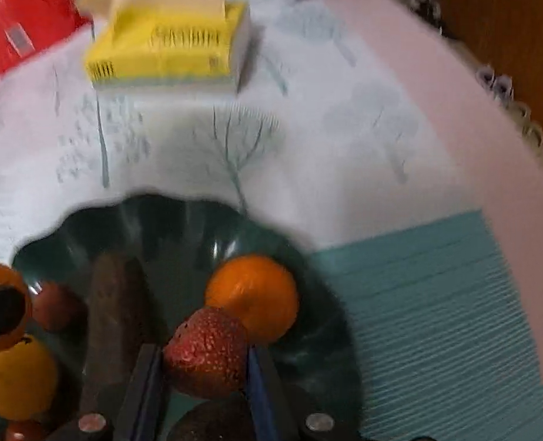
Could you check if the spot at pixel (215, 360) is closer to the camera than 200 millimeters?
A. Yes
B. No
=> A
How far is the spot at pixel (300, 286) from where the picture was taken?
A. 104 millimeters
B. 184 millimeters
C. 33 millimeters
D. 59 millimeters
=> B
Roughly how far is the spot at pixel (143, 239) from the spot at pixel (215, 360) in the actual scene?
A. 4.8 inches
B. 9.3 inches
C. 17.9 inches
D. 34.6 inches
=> A
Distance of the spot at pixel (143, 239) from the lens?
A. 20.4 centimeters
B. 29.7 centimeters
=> A
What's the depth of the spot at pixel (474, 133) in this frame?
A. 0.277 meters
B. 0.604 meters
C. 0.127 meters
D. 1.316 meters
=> A
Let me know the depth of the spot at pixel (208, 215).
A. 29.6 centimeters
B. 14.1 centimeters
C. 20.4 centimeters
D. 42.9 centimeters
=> C
